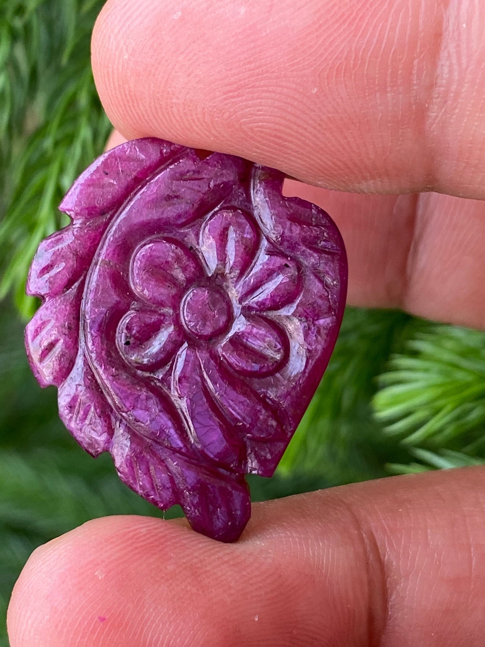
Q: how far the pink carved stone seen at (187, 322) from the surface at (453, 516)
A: 0.028 m
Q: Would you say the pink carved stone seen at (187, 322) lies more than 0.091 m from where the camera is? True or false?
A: false
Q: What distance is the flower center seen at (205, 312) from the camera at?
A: 0.071 m
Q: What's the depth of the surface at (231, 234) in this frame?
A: 0.071 m
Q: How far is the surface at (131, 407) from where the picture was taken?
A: 0.071 m
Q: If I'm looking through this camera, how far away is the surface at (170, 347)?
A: 0.072 m
